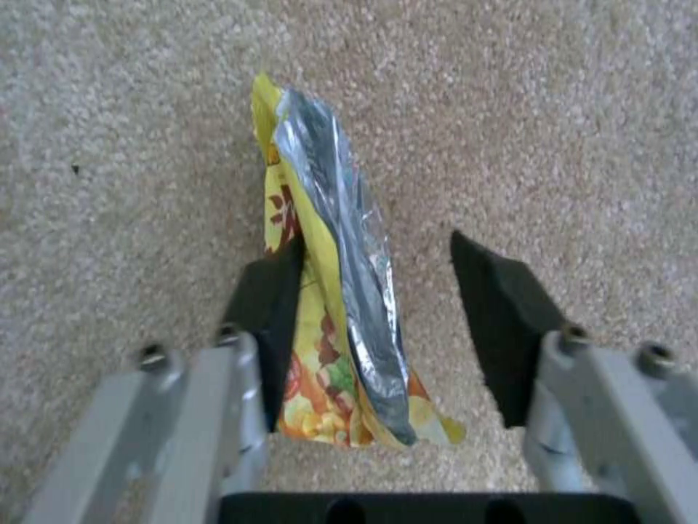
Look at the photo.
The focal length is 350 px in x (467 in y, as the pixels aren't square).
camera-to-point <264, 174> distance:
146 mm
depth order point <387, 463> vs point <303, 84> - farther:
Point <387, 463>
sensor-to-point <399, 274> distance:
159 mm
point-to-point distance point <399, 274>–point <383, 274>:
38 mm
